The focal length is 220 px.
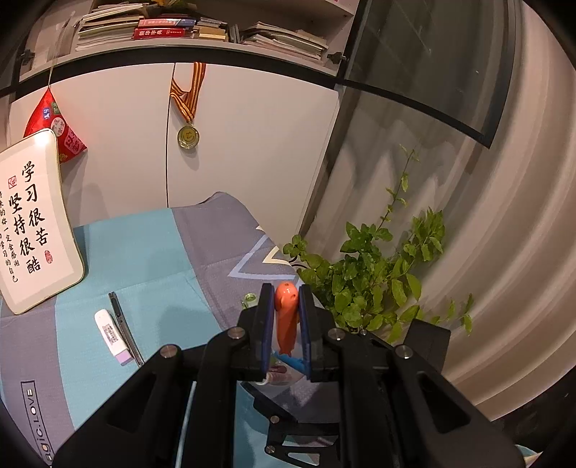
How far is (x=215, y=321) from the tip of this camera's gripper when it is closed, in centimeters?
18.0

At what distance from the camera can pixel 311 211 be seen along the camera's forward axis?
940 mm

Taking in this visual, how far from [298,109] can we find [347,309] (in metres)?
0.577

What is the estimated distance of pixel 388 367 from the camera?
2.50 inches

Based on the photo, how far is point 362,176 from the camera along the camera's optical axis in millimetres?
771

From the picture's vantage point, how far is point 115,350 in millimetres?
170

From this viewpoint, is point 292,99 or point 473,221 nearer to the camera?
point 473,221

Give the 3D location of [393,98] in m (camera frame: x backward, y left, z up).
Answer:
(-0.473, -0.286, 0.376)

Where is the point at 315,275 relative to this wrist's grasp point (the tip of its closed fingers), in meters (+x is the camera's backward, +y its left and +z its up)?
(-0.494, -0.076, -0.081)

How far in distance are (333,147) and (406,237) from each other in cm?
41.5

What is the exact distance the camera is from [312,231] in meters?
1.034

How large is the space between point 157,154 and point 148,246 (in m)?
0.291

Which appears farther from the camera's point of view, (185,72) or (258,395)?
(185,72)

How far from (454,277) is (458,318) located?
0.125 metres

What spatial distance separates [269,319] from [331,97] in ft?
2.404

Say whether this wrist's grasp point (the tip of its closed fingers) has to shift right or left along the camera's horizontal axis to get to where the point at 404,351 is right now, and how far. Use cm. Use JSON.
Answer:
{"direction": "right", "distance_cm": 4.2}

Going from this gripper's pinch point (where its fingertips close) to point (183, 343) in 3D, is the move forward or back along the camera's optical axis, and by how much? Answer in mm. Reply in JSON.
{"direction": "forward", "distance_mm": 93}

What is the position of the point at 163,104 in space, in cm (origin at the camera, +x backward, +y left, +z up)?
(-40.0, 30.3, 31.4)

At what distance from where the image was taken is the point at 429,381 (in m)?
0.048

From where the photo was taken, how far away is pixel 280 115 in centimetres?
58.3

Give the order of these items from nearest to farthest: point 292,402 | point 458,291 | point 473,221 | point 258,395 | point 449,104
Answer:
1. point 258,395
2. point 292,402
3. point 449,104
4. point 473,221
5. point 458,291

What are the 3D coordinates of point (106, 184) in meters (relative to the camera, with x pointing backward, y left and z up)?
(-0.429, 0.488, 0.137)

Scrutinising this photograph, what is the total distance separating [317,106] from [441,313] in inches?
30.87

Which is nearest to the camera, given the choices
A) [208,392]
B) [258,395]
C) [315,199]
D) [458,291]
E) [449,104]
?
[208,392]

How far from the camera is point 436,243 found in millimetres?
518

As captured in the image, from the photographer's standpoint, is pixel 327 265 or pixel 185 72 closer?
pixel 185 72

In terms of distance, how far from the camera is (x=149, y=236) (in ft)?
1.117
